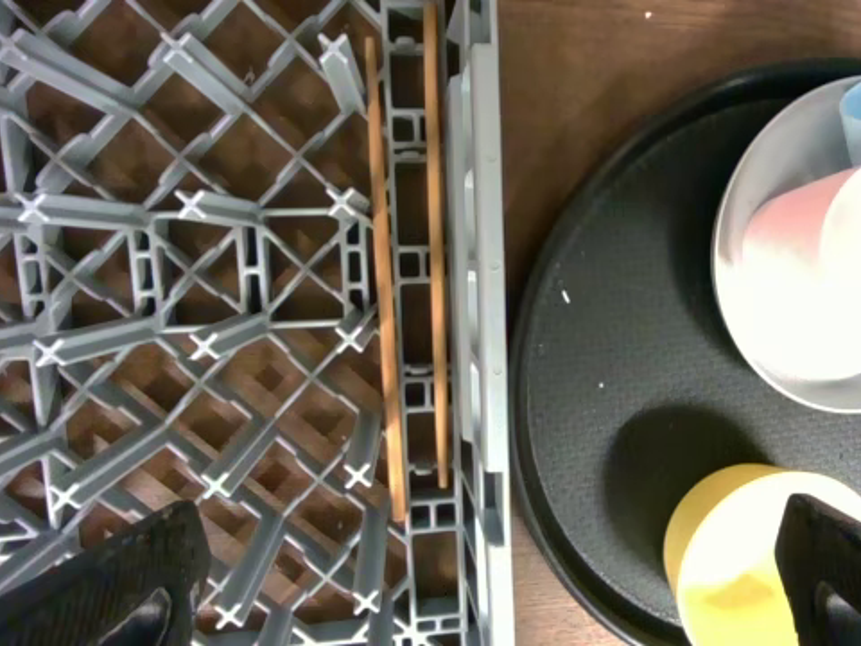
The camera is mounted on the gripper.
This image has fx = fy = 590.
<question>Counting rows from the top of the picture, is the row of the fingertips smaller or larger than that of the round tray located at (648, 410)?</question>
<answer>Larger.</answer>
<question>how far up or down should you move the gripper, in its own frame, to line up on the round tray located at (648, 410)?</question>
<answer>Down: 12.1 centimeters.</answer>
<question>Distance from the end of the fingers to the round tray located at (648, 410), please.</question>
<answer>Approximately 25.9 centimeters.</answer>
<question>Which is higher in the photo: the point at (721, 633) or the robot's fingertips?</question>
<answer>The robot's fingertips.</answer>
